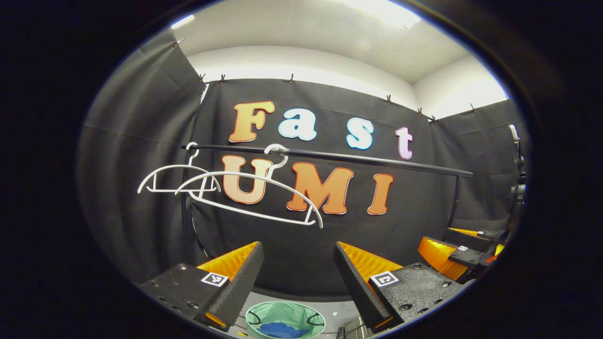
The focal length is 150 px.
Question: What's farther from the viewpoint: the spot at <375, 68> or the spot at <243, 86>?
Answer: the spot at <375, 68>

Question: Could you work out the distance between the spot at <340, 76> and the spot at <288, 141>?
Answer: 40.4 in

Question: Which sits in front relative to the camera, the spot at <340, 76> or the spot at <337, 128>?
Answer: the spot at <337, 128>

Question: So how far away from us is the spot at <294, 66> in this picture?
Answer: 42.7 in

Question: What's the z-distance of the spot at <288, 141> from the camera?
Answer: 32.1 in

Question: At what distance from the camera does the spot at <272, 204> appear?
Answer: 31.9 in

